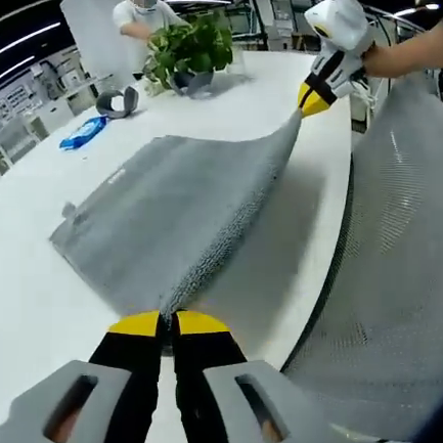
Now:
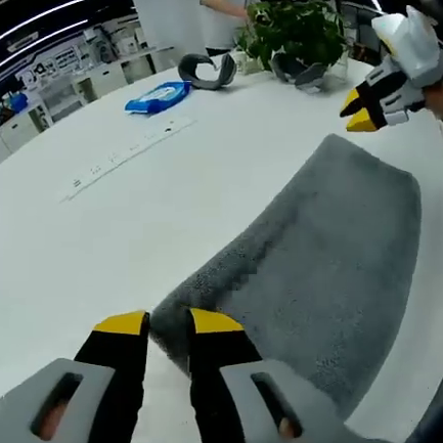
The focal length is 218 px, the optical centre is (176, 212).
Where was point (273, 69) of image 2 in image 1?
[172, 86]
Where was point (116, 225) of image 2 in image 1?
[51, 223]
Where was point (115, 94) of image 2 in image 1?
[60, 131]
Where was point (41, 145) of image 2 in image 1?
[4, 187]
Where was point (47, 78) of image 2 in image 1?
[1, 120]
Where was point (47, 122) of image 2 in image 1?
[7, 164]
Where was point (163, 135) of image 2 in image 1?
[81, 162]
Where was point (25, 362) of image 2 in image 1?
[3, 314]
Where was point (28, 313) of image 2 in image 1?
[5, 285]
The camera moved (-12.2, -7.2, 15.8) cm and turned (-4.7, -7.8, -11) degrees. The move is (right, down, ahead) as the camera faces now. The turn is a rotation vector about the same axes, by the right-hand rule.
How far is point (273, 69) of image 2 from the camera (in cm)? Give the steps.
Match in image 1: (172, 86)
Lens distortion: too large to triangulate
Estimated depth ≈ 49.8 cm
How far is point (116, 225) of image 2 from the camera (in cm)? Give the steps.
Match in image 1: (51, 223)
Lens distortion: too large to triangulate
Estimated depth ≈ 26.5 cm
